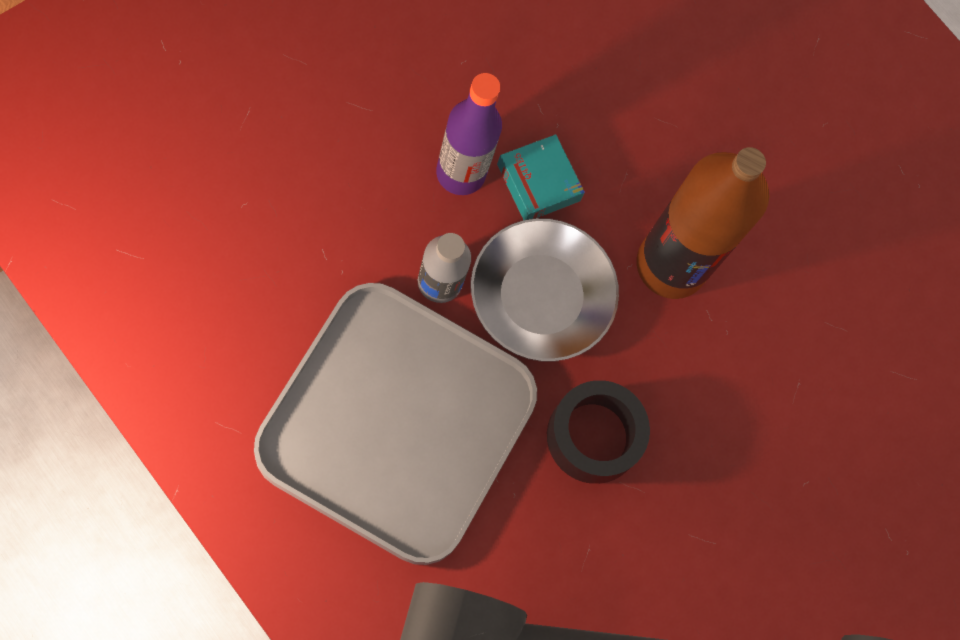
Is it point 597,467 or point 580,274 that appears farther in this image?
point 580,274

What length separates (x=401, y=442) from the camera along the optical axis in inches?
63.48

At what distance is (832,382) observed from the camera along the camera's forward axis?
1701 millimetres

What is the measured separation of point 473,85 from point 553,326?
0.320 m

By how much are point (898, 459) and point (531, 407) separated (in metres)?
0.440

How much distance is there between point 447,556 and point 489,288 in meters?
0.312

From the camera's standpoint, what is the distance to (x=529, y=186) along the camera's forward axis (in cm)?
169.3

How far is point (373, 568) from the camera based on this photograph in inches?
61.85

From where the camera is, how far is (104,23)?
1.718 m

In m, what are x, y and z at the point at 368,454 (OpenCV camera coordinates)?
(-0.124, 0.150, 1.604)

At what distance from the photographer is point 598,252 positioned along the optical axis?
5.536 ft

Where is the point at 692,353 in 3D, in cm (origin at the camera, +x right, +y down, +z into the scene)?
(25.0, 3.9, 169.0)

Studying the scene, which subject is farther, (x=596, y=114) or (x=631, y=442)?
(x=596, y=114)

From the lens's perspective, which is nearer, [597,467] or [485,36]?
[597,467]

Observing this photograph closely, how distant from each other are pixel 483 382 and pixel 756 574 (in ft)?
1.235

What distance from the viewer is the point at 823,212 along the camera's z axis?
176.4 cm

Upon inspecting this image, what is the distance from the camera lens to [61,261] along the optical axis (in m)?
1.627
